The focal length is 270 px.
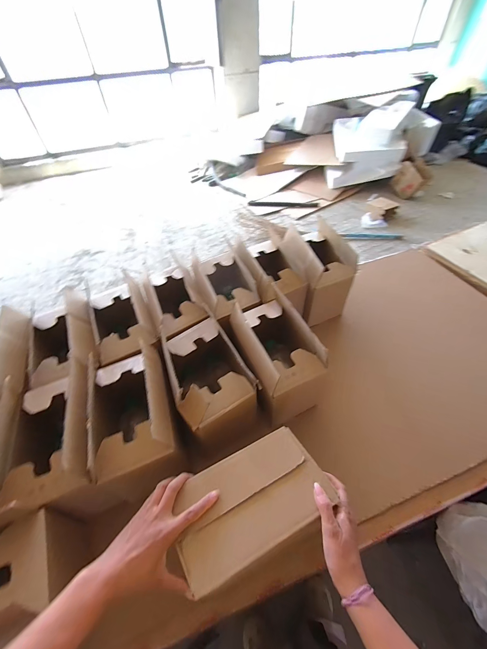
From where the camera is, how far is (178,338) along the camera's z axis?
2.014ft

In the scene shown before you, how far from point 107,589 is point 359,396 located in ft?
3.14

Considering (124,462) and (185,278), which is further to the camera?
(185,278)

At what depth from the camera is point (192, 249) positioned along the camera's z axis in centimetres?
255.0

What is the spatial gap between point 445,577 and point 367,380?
71.5 cm

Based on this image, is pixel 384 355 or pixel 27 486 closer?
pixel 27 486

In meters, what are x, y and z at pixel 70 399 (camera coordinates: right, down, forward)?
(-0.298, 0.129, 0.460)

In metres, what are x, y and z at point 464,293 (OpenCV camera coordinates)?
(0.685, -0.096, 0.830)

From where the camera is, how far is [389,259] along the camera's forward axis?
0.99m

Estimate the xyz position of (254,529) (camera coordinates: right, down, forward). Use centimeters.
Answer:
(1.5, 28.5, 37.2)

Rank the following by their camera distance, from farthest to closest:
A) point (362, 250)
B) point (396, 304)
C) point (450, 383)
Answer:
point (362, 250)
point (396, 304)
point (450, 383)

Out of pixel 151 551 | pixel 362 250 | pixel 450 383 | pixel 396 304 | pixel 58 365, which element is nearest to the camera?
pixel 151 551

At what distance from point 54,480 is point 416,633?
51.43 inches

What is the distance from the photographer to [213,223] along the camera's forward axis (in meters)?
2.72

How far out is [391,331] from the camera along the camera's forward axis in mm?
1018

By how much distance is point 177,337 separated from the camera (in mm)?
615

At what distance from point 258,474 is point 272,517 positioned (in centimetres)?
5.8

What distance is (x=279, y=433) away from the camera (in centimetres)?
46.3

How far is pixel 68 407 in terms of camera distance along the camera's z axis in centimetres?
45.3

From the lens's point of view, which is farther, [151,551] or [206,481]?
[206,481]

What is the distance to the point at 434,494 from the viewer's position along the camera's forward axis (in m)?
0.51

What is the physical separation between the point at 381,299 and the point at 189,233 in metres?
2.12

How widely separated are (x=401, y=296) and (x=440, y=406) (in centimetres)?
38.6
